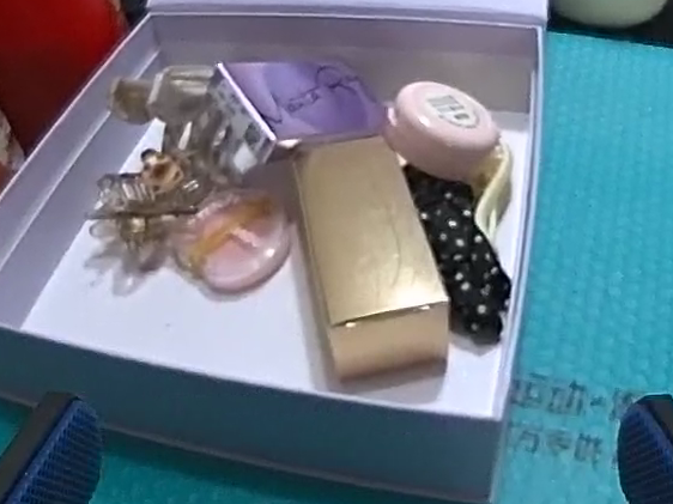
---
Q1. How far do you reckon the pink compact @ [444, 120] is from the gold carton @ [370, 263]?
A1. Approximately 0.078 meters.

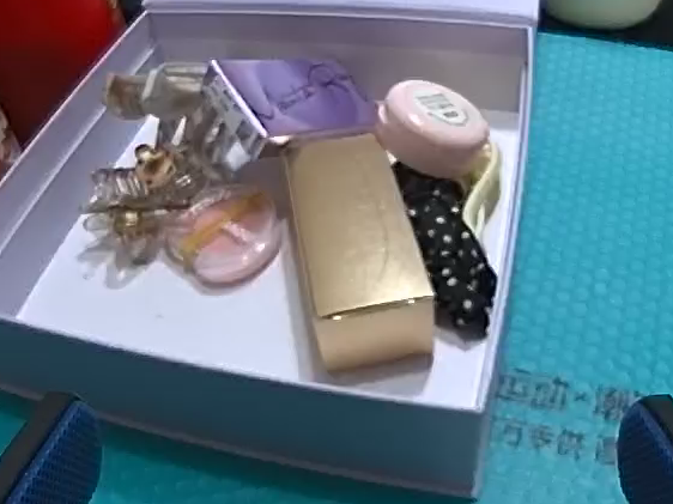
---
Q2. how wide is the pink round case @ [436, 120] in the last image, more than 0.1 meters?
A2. No.

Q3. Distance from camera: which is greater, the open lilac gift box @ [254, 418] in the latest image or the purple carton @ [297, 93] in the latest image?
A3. The purple carton.

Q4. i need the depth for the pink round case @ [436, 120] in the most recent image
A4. Approximately 0.316 meters.

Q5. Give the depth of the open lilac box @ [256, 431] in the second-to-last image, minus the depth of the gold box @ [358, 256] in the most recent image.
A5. -0.036 meters.

